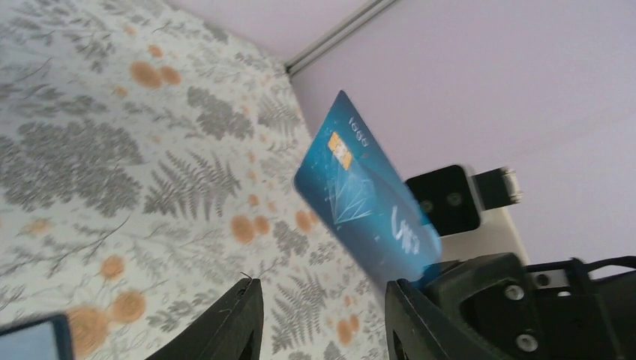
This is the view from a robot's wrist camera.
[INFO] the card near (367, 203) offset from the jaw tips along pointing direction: 0.023 meters
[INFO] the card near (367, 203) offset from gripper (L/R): Right 0.014 meters
